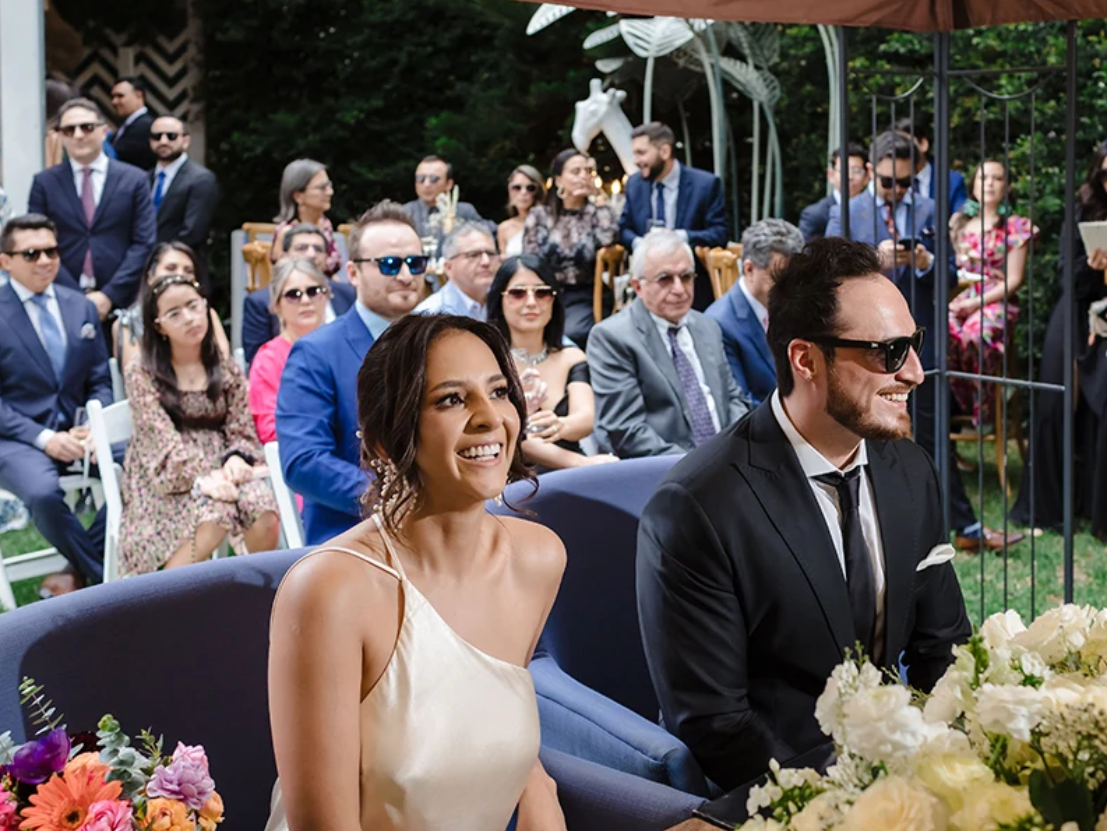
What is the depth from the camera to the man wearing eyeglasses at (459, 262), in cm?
528.1
